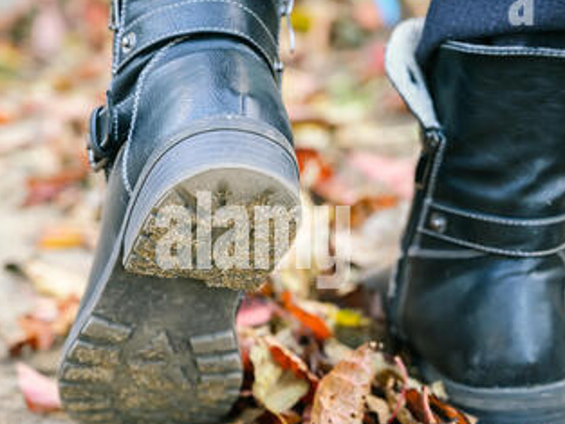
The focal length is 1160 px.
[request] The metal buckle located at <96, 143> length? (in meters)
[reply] 0.03 m
